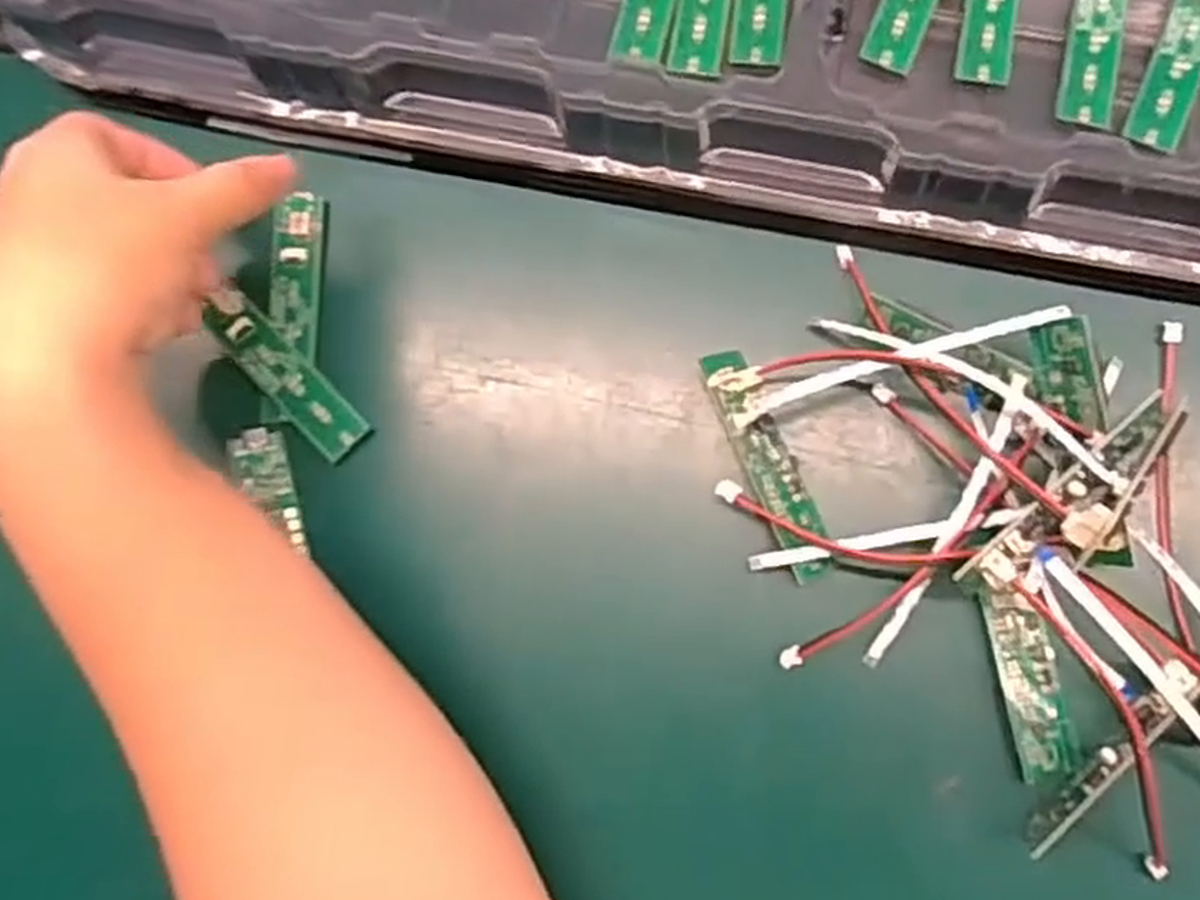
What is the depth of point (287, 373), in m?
0.346
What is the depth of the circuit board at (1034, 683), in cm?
32.4
